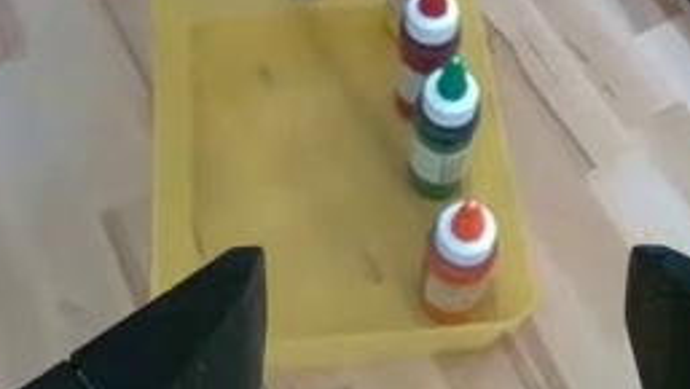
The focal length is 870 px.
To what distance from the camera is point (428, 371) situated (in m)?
0.472

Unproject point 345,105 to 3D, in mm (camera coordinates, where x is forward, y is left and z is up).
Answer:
(542, -1, 56)

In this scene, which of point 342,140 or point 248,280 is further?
point 342,140

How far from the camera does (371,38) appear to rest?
1.850 feet

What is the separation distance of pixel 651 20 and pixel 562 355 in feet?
0.781

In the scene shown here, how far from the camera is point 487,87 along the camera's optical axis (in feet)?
1.763

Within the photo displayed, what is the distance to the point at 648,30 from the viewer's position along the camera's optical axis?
22.10 inches

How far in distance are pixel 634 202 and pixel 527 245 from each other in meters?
0.072

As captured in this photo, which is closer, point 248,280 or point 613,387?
point 248,280

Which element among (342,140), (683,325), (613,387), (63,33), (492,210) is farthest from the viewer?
(63,33)

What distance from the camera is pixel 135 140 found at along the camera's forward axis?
0.535 meters

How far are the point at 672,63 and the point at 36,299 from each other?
412 mm

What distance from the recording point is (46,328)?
486 millimetres

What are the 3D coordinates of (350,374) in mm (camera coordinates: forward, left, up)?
(473, -4, -95)

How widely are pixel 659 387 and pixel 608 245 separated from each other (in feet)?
1.359

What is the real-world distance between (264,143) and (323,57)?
72mm

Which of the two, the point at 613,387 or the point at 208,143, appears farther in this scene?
the point at 208,143

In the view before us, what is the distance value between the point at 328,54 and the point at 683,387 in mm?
480

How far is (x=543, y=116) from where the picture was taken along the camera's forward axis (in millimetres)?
536

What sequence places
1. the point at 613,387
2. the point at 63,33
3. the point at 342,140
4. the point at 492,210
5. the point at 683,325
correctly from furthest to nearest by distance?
the point at 63,33 → the point at 342,140 → the point at 492,210 → the point at 613,387 → the point at 683,325

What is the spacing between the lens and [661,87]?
0.542 meters

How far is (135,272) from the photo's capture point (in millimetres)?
500

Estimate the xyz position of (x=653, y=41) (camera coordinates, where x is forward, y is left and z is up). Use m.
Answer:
(0.557, -0.203, 0.100)
